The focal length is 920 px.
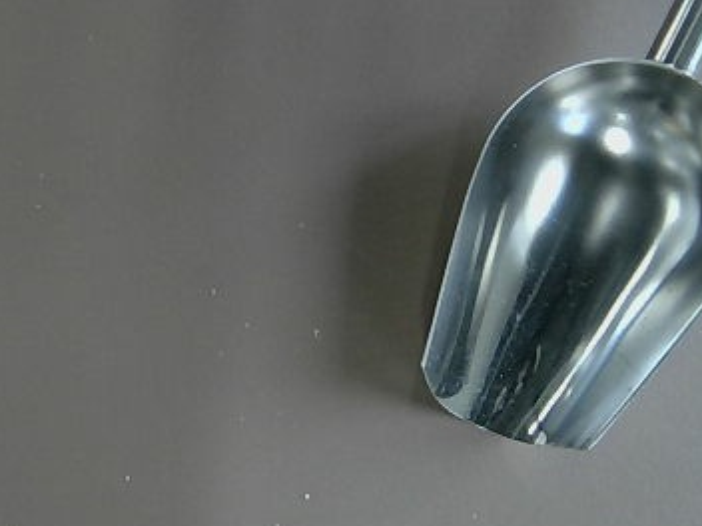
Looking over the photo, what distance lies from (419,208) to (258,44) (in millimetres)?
91

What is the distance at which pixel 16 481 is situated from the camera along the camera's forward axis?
0.36 meters

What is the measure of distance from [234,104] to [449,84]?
0.09m

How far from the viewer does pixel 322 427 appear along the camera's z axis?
1.193 feet

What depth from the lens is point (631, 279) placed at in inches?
13.68

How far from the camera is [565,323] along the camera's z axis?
0.35m

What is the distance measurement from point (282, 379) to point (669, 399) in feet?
0.49

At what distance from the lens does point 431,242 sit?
0.37m

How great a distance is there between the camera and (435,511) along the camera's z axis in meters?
0.37

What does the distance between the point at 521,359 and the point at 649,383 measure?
5.6 cm

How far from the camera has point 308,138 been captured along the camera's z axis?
36.3cm

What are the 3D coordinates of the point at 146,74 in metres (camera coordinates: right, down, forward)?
(-0.081, -0.075, 0.359)

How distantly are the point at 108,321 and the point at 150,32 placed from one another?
11.6 cm

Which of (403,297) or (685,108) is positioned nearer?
(685,108)

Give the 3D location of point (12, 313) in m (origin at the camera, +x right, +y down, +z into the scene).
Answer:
(-0.133, 0.020, 0.357)

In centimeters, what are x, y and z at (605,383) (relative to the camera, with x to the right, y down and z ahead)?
(9.2, 4.4, 34.7)

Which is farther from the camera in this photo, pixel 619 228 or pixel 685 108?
pixel 619 228

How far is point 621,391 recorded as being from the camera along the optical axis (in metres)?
0.35

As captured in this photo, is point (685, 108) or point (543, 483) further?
point (543, 483)

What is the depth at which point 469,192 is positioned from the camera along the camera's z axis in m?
0.33

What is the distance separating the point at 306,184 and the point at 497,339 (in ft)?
0.31
